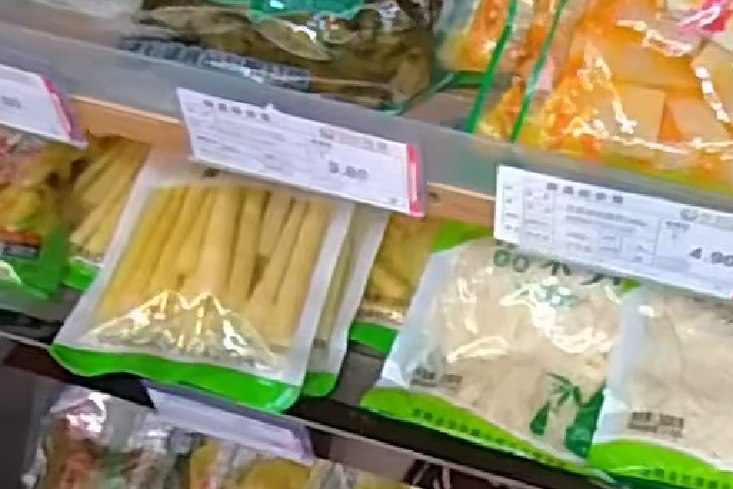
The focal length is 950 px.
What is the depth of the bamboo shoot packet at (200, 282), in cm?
58.1
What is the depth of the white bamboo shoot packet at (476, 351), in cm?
56.3
